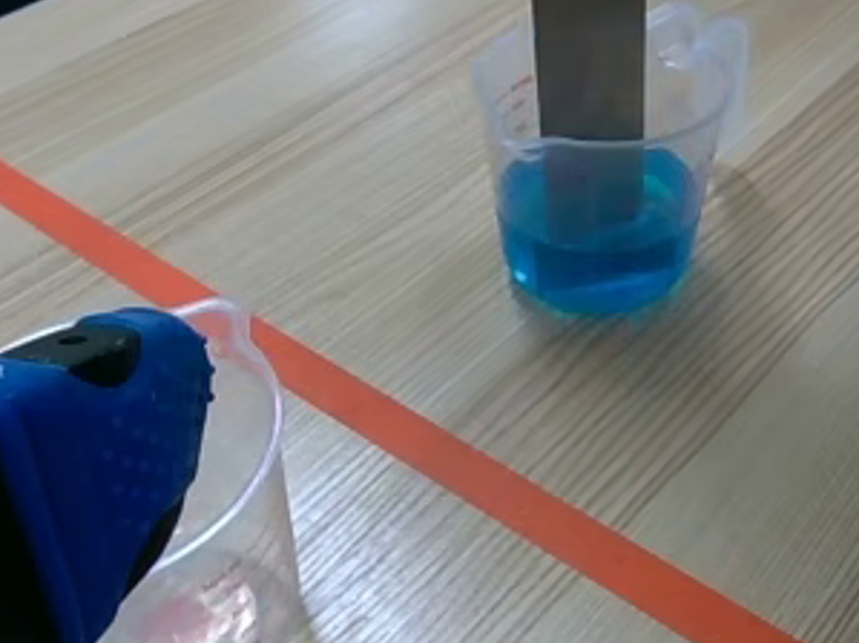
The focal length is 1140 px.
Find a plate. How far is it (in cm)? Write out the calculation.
Pixel: (590, 27)
Endpoints: (532, 14), (644, 14)
Apparent size = 644 - 532 = 112 px
Actual size ~ 4.0 cm
Depth = focal length * actual size / apparent size = 1140 * 4.0 / 112 = 40.7 cm
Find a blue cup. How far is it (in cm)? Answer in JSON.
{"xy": [604, 188], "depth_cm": 39.3}
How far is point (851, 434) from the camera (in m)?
0.398
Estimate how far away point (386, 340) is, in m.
0.432
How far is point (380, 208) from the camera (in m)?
0.494
